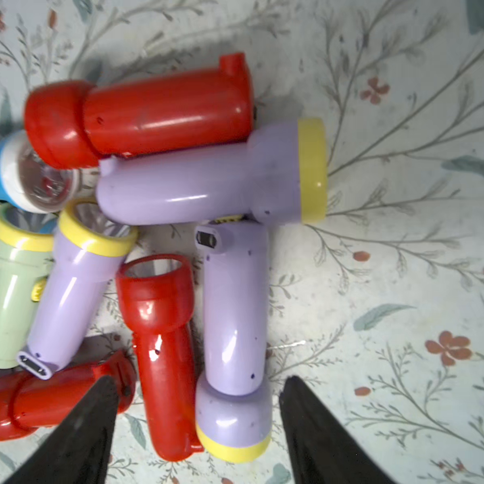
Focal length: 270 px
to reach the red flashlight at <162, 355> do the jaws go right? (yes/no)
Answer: no
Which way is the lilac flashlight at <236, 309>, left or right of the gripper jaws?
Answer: right
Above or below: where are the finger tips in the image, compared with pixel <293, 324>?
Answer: below
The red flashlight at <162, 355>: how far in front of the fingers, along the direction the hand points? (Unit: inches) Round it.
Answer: 2 inches
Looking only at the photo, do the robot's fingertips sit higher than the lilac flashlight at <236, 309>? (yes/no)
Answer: no
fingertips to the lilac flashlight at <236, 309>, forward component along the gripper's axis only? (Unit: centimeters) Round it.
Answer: 5 centimeters
